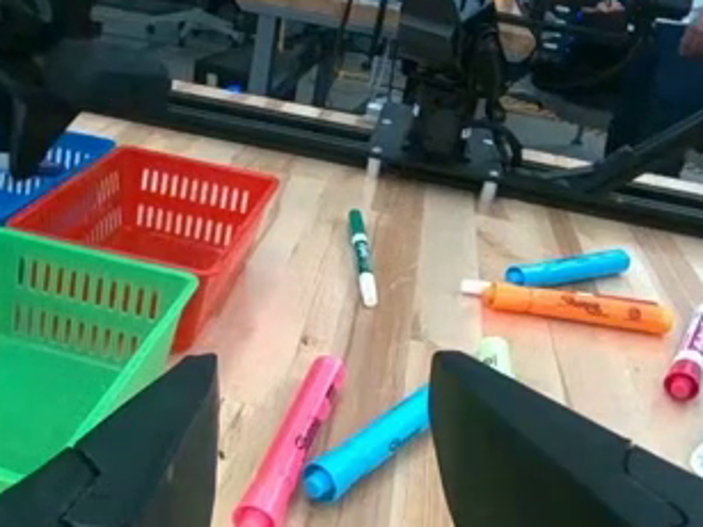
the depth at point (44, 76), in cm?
36.6 centimetres

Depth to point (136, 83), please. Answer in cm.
37.5 centimetres

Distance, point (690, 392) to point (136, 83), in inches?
13.8 inches

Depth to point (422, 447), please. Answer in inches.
14.1 inches

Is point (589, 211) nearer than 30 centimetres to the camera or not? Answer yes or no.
No

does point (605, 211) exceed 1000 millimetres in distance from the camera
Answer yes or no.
No

